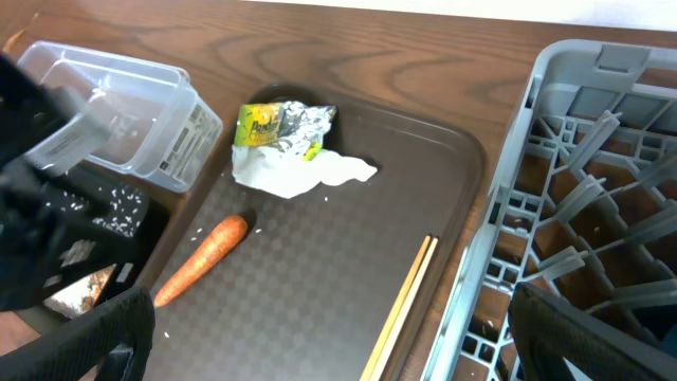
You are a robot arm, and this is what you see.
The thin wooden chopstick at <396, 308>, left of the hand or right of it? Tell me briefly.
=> Right, no doubt.
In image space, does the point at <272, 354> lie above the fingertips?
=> Nope.
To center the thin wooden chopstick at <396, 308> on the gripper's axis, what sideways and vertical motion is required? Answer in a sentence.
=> To center the thin wooden chopstick at <396, 308> on the tool axis, the gripper moves 5 centimeters to the right and 16 centimeters down.
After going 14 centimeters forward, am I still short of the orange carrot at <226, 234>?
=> yep
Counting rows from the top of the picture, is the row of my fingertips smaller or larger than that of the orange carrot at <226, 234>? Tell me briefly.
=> The row number is larger for the fingertips.
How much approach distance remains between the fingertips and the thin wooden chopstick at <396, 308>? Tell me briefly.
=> 17 centimeters along the approach axis.
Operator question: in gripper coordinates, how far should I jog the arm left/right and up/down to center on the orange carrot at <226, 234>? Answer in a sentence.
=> The in-plane displacement from the gripper axis to the orange carrot at <226, 234> amounts to 12 centimeters to the left and 13 centimeters down.
